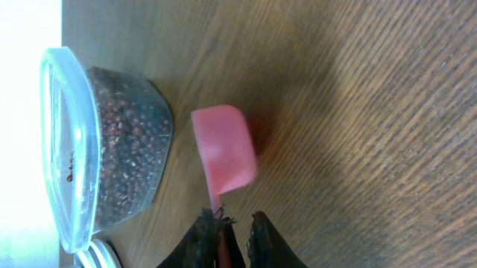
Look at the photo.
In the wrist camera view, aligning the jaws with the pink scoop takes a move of 0.2 cm to the right and 0.5 cm up.
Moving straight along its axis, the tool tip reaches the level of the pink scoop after 3.4 cm.
